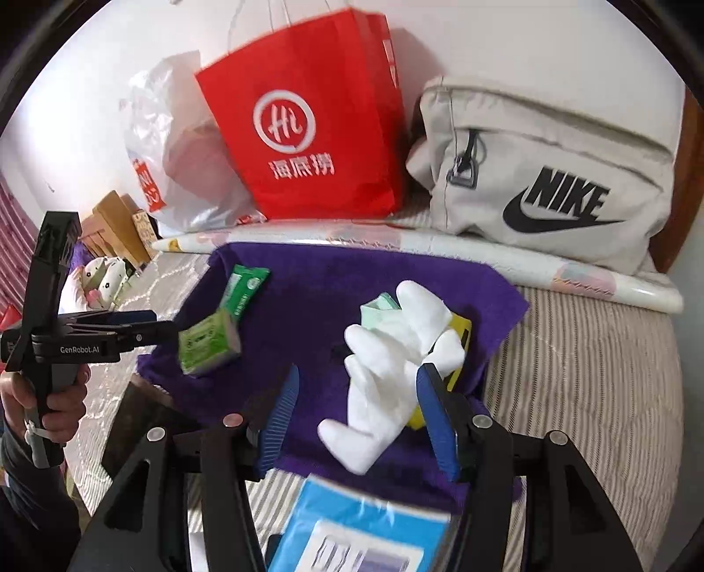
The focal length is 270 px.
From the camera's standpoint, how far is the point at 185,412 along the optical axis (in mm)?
199

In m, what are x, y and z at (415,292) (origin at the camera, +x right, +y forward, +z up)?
(0.039, 0.180, 0.004)

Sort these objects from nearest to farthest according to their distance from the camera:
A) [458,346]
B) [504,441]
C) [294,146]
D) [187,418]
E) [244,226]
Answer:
[504,441] → [458,346] → [187,418] → [294,146] → [244,226]

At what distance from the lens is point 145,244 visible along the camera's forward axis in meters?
0.745

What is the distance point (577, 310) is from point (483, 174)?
17.3 cm

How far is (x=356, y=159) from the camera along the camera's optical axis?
0.933 ft

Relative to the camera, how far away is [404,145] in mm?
302

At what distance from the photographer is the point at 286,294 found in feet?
0.984

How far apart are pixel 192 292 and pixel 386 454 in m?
0.287

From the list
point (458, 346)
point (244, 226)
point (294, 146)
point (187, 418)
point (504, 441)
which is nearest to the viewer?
point (504, 441)

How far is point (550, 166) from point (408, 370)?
0.227m

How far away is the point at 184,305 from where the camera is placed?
11.25 inches

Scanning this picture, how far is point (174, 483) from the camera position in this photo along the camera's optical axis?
52mm

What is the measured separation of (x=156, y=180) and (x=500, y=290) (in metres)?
0.482

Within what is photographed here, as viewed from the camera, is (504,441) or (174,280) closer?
(504,441)

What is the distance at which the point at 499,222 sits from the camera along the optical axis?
24.2cm

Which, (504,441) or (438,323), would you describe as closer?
(504,441)

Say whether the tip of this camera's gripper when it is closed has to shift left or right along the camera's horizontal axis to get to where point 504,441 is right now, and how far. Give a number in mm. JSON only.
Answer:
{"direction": "right", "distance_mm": 43}

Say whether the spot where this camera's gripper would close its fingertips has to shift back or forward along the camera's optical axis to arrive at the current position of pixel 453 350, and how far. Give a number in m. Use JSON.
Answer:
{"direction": "forward", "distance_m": 0.036}

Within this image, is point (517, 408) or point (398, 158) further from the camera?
point (398, 158)

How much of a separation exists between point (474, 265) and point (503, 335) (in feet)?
0.247

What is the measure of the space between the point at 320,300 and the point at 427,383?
193 mm

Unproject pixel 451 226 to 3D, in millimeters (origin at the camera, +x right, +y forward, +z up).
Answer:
(103, 278, 80)

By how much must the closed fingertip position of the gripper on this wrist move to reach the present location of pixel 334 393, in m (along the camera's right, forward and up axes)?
(-0.021, 0.090, -0.043)

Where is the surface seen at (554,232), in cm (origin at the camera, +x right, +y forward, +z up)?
(19.7, 21.3, 6.7)

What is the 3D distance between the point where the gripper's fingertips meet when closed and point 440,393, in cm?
4.6

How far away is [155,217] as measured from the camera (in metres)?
0.380
